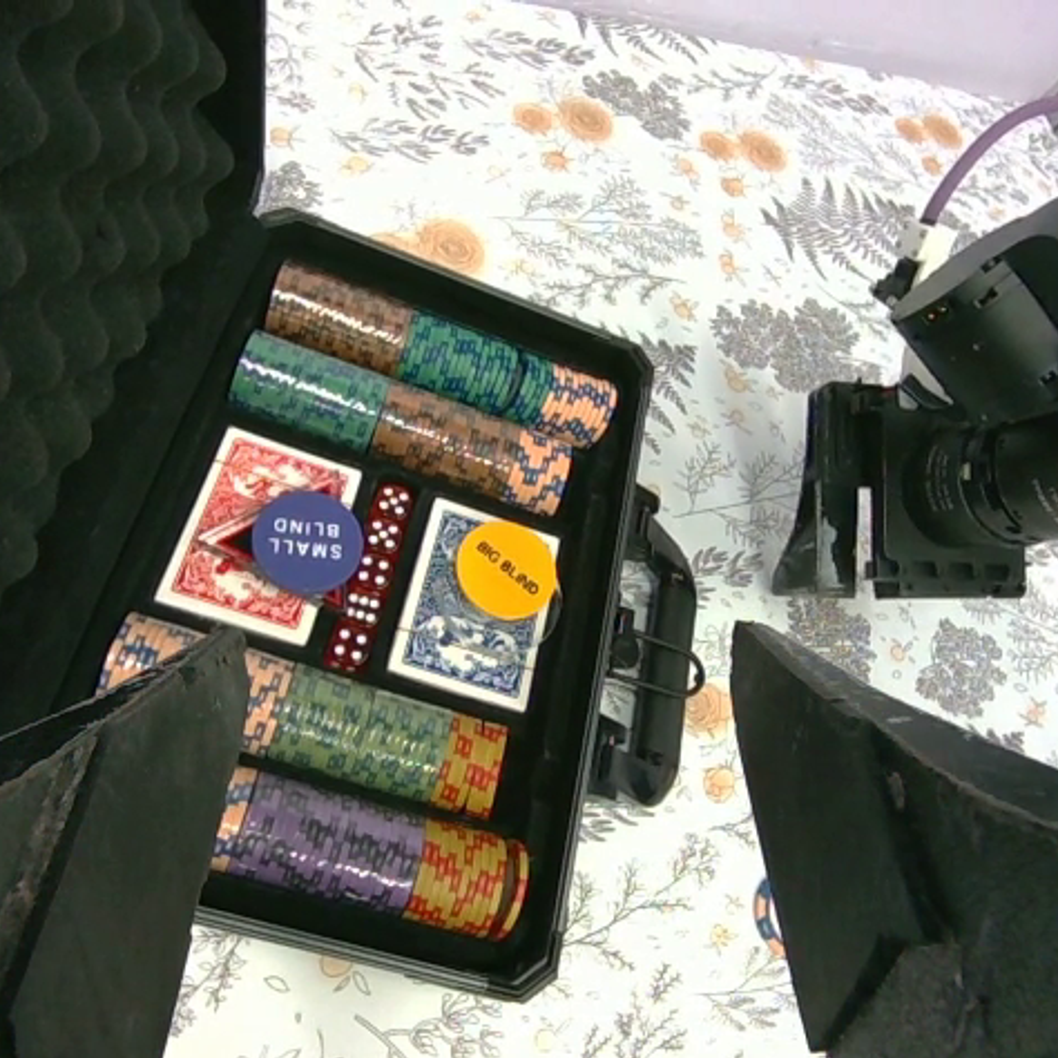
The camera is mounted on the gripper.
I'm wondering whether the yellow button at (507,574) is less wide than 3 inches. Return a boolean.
true

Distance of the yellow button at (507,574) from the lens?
15.8 inches

